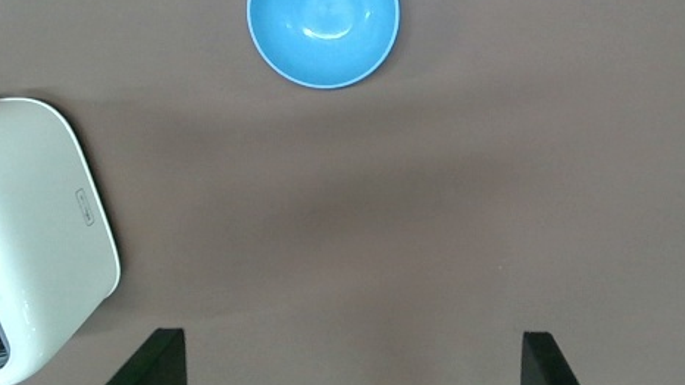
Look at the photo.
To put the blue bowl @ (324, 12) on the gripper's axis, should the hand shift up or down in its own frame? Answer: Go up.
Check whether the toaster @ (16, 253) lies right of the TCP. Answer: No
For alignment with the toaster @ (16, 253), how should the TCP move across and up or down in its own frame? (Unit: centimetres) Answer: Move 29.7 centimetres to the left and 6.6 centimetres down.
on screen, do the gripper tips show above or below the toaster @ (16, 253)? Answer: In the photo, the gripper tips are below the toaster @ (16, 253).
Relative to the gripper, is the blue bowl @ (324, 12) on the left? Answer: Yes
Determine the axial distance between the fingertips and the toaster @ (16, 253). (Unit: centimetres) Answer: Approximately 29.1 centimetres.
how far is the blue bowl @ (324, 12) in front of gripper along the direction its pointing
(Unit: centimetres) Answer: It's 39.8 centimetres.
